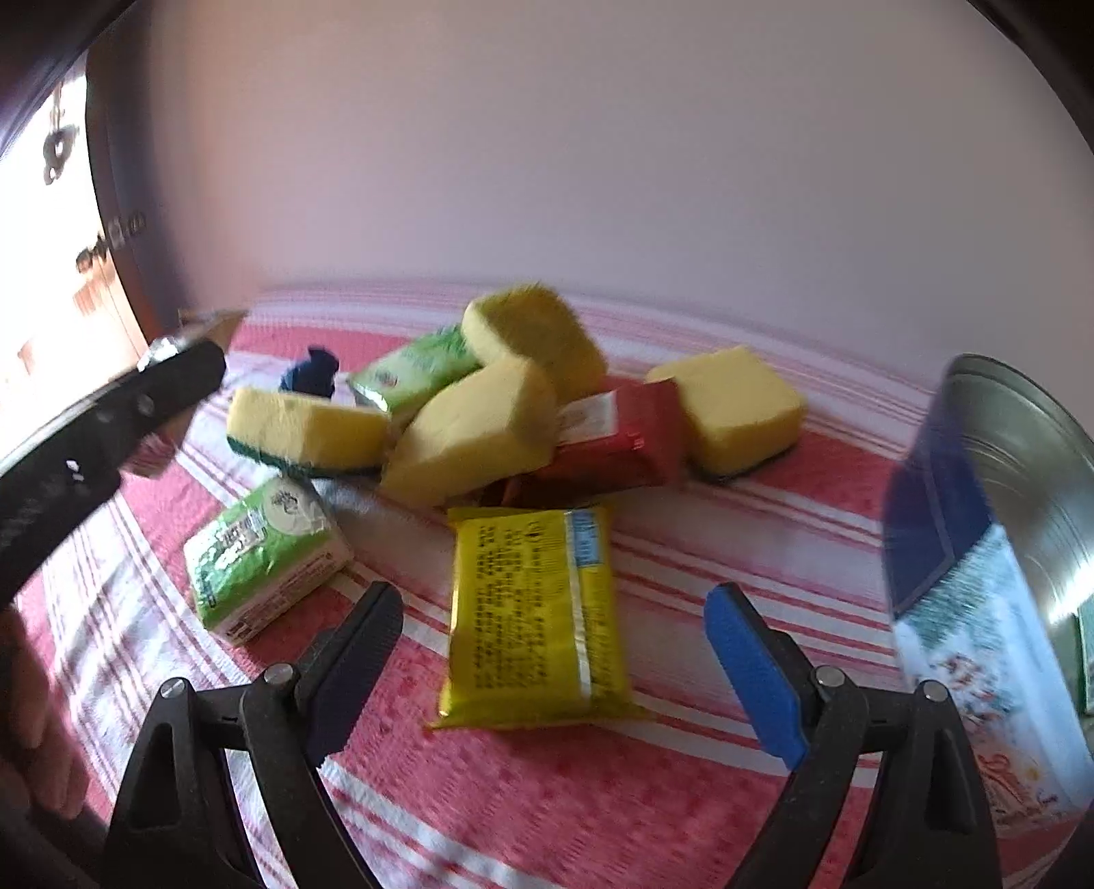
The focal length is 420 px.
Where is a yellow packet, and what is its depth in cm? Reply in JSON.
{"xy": [533, 634], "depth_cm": 12.2}
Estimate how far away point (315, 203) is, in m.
0.389
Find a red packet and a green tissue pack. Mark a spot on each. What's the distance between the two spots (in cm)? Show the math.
Red packet: pixel (621, 440), depth ≈ 15.4 cm
Green tissue pack: pixel (271, 548), depth ≈ 14.0 cm
Gap across the image ≈ 14.4 cm
Depth gap = 15.4 - 14.0 = 1.4 cm
Total distance = √(gap across the image² + depth gap²) = √(14.4² + 1.4²) = 14.5 cm
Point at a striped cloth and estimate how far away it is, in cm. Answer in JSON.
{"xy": [658, 803], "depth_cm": 9.8}
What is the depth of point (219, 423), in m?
0.260
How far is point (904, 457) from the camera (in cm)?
20.0
